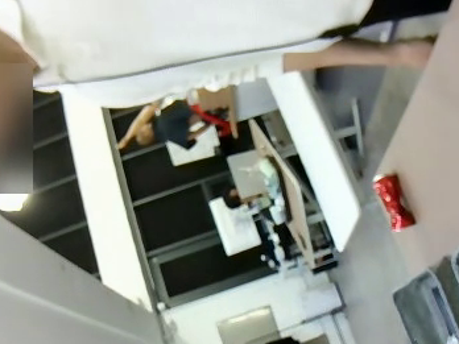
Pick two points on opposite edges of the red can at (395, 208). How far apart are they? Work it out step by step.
Real span ≈ 12.0 cm
Edge pixels: (382, 175), (404, 227)
Apparent span = √((404 − 382)² + (227 − 175)²) = 56 px
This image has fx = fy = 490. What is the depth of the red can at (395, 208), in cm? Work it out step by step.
Distance from the camera = focal length × real span ÷ apparent span = 490 × 12.0 ÷ 56 = 105.0 cm
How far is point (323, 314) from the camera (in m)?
5.637
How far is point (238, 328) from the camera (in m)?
5.541
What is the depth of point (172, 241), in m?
5.544
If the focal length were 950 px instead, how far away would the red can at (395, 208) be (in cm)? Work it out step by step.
Distance from the camera = focal length × real span ÷ apparent span = 950 × 12.0 ÷ 56 = 203.6 cm
